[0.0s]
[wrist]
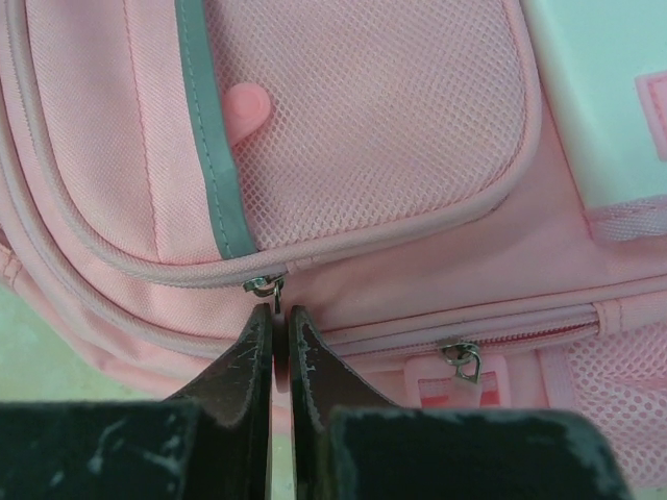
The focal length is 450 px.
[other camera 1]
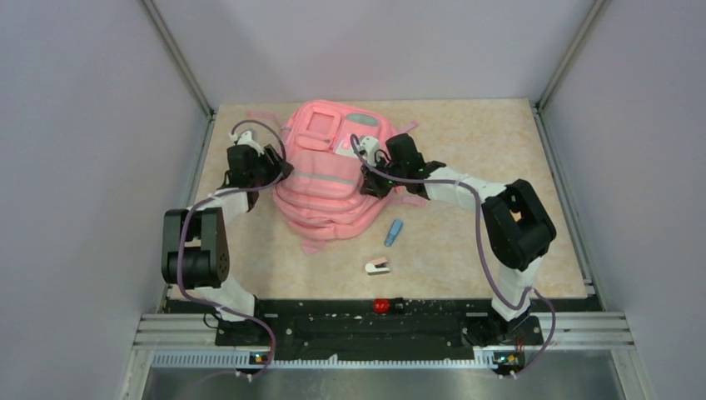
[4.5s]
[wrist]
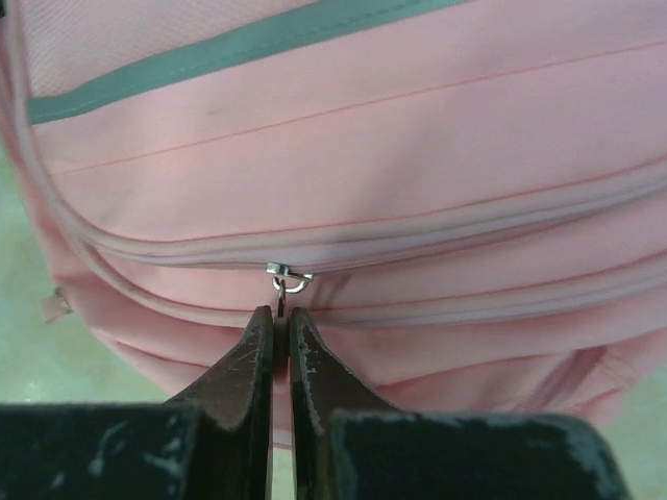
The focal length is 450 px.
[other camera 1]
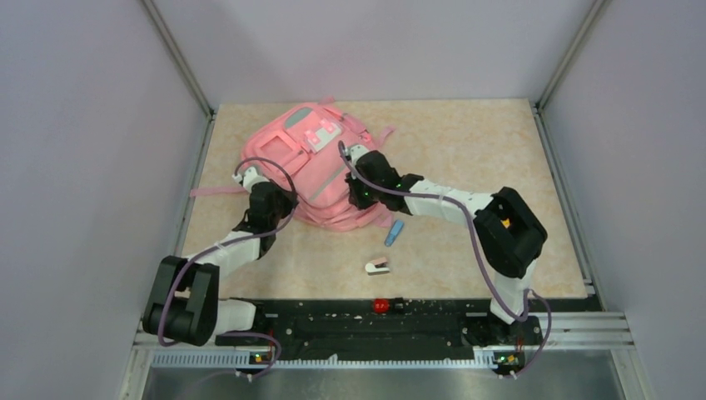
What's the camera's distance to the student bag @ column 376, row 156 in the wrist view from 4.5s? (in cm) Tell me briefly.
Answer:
Approximately 12.6 centimetres.
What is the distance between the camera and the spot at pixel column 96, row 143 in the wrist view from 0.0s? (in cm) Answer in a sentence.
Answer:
Its depth is about 14.2 centimetres.
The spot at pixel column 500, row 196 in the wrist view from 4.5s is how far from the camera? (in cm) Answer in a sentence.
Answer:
It's 12.8 centimetres away.
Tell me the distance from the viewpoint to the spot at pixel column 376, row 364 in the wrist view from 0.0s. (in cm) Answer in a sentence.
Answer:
The depth is 15.5 centimetres.
